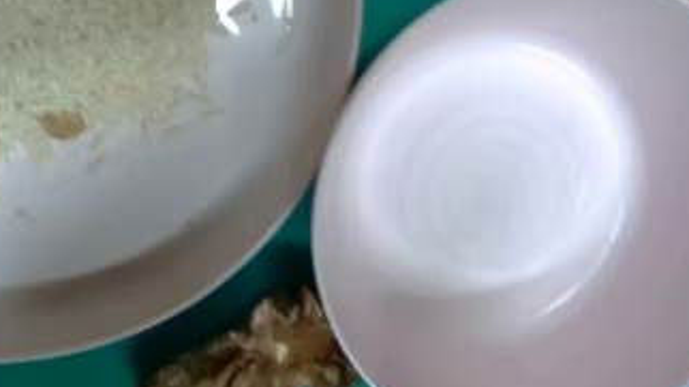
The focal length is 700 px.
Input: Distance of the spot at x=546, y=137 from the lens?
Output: Its depth is about 8 inches.
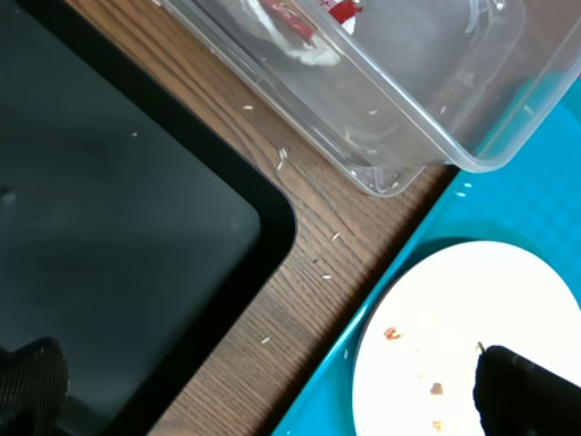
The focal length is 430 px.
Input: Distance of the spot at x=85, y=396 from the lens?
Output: Its depth is about 9 inches.
